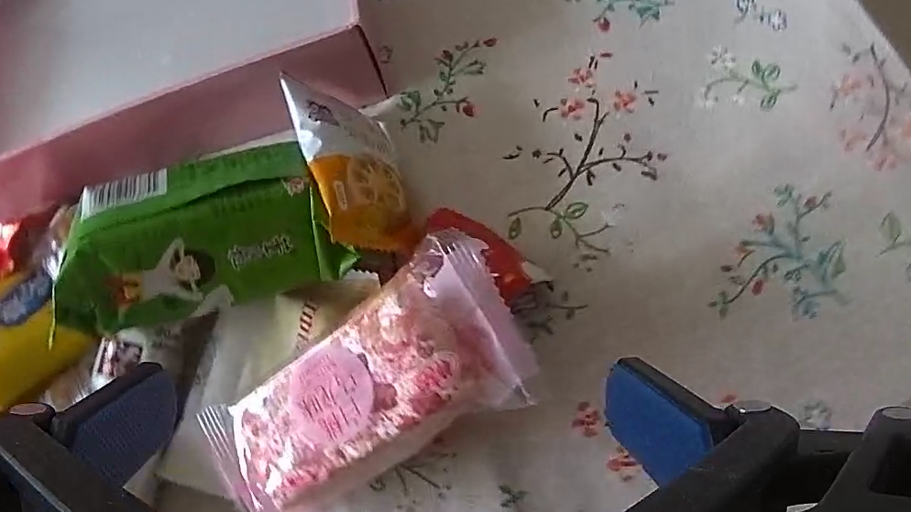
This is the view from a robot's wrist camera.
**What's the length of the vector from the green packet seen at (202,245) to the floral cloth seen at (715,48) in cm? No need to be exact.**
20 centimetres.

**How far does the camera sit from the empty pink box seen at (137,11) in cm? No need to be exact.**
34 centimetres.

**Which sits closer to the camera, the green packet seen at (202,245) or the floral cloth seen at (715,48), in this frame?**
The green packet.

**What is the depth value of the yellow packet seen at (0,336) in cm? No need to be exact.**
23 centimetres.

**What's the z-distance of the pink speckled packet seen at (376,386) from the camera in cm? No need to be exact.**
17 centimetres.

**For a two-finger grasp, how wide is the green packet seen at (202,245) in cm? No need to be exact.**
5 centimetres.

